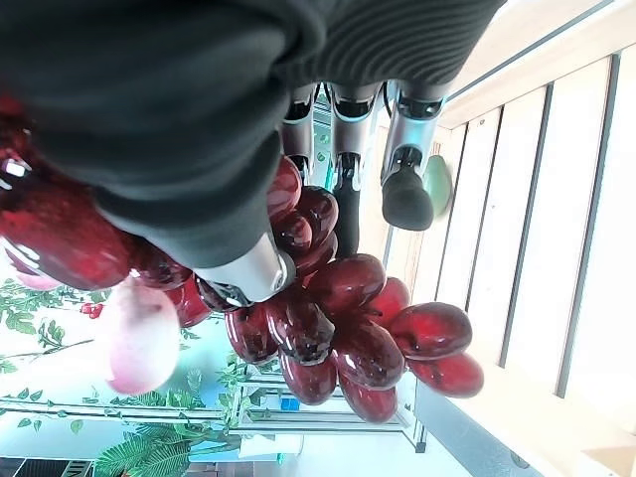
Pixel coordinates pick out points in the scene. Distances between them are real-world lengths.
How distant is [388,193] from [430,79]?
49mm

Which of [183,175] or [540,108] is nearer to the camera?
[183,175]

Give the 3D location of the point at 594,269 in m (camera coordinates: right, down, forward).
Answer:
(0.318, 0.018, 0.341)

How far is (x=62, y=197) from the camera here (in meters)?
0.069

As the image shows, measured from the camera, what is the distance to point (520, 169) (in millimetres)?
451

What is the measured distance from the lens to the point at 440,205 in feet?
2.012

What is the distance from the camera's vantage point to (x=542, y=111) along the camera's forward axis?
42.0cm

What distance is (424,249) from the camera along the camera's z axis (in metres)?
0.670

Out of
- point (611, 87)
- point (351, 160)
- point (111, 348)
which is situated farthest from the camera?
point (611, 87)

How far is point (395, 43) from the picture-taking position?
0.070m

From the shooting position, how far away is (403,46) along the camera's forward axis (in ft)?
0.234

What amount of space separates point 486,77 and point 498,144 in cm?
10.3

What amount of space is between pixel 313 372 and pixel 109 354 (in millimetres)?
67

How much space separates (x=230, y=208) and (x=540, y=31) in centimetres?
45.9

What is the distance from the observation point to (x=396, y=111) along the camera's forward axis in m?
0.126

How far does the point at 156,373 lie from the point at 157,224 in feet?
0.224

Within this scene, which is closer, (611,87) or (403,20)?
(403,20)

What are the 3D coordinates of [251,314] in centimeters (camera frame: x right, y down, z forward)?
(-1.9, 2.3, 11.9)

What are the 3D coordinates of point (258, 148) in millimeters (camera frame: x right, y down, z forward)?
(-10, -23, 68)

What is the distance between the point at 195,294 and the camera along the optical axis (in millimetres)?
112

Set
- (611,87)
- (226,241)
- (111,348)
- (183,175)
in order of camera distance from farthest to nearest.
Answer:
(611,87)
(111,348)
(226,241)
(183,175)

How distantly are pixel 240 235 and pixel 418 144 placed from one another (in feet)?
0.315

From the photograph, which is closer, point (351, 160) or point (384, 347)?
point (384, 347)
